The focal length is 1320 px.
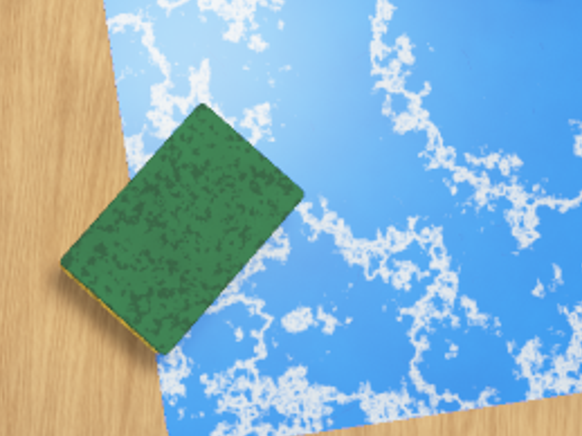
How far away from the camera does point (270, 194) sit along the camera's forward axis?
68.9cm

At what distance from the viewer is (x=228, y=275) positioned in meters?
0.68

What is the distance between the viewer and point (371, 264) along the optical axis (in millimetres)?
733

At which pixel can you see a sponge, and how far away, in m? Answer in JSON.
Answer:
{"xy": [180, 230], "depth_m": 0.678}

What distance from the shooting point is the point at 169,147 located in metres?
0.68

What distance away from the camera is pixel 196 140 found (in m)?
0.68
